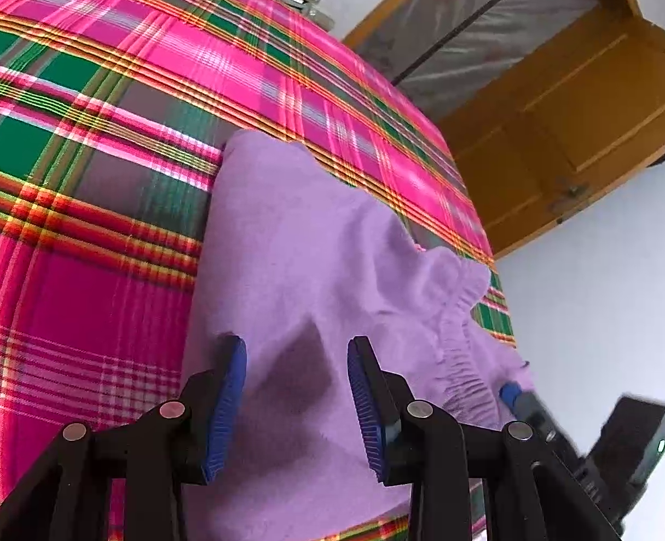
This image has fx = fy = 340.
Q1. In this picture, how far from the camera is the point at (457, 279)? Reply in plain English.
A1. In this image, the depth of the point at (457, 279) is roughly 0.24 meters.

Q2. In this picture, how far from the camera is the point at (241, 166)? Reply in plain English.
A2. In this image, the depth of the point at (241, 166) is roughly 0.18 meters.

Q3. In this picture, how far from the camera is the point at (433, 433)? Reply in plain English.
A3. In this image, the depth of the point at (433, 433) is roughly 0.07 meters.

Q4. In this picture, how far from the camera is the point at (512, 171)? Reply in plain English.
A4. In this image, the depth of the point at (512, 171) is roughly 1.28 meters.

Q5. In this picture, how far from the camera is the point at (585, 210)? Reply in plain English.
A5. In this image, the depth of the point at (585, 210) is roughly 1.12 meters.

Q6. In this picture, how far from the camera is the point at (369, 283)? Reply in plain English.
A6. In this image, the depth of the point at (369, 283) is roughly 0.18 meters.

Q7. Depth of the point at (117, 140) from the viewer? Reply in plain English.
A7. Relative to the camera, the point at (117, 140) sits at a depth of 0.16 meters.

Q8. Measure the straight-line distance from the point at (512, 171) to the point at (433, 433). Reply in plain English.
A8. A string stretched from the point at (512, 171) to the point at (433, 433) would measure 1.50 meters.

